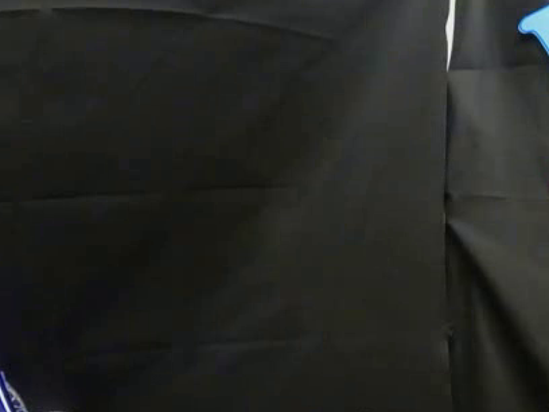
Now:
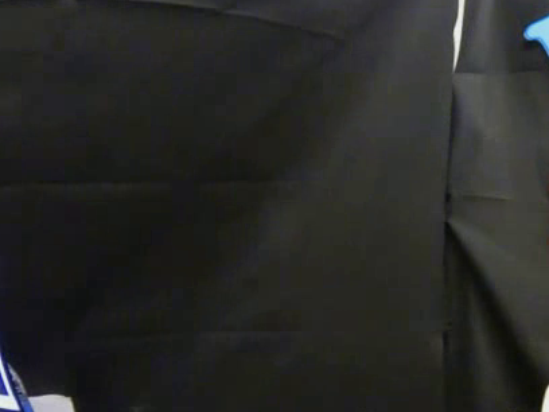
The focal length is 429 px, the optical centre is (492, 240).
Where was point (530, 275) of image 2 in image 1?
[536, 274]
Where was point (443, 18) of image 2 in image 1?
[434, 14]
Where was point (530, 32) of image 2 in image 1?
[525, 26]
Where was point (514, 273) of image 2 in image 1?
[519, 273]
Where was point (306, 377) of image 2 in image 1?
[310, 386]
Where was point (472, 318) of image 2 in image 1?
[479, 320]
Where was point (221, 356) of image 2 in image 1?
[222, 367]
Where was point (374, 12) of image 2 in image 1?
[364, 11]
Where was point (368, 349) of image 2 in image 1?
[373, 355]
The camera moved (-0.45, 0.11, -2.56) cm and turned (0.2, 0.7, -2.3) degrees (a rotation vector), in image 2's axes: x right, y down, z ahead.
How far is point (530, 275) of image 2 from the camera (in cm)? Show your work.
Match in image 1: (536, 274)
Lens distortion: small
Without the rotation = (536, 274) rotated by (-0.2, -0.7, 2.3) degrees = (529, 277)
Shift in y = 277 − 275 = 2 px, too small to triangulate
Depth ≈ 100.7 cm
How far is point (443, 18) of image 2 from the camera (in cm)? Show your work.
Match in image 1: (434, 14)
Lens distortion: too large to triangulate
Depth ≈ 100.2 cm
